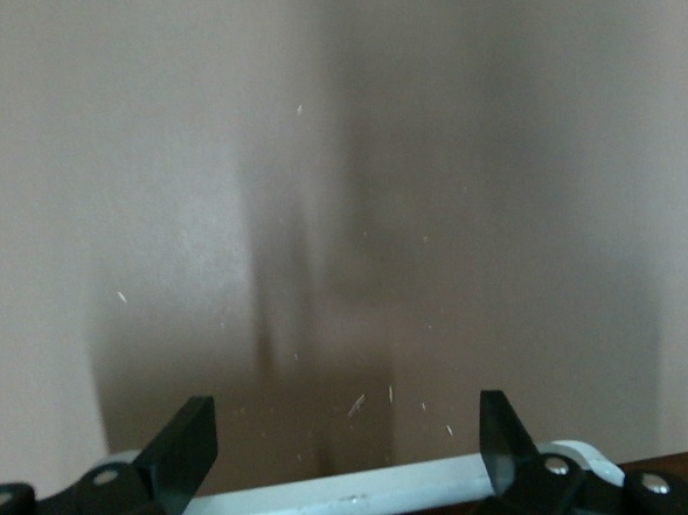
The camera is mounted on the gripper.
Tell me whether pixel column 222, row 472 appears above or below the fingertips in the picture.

Below

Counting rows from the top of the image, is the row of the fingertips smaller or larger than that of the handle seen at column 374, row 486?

Smaller

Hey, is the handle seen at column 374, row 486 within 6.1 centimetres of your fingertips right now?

Yes

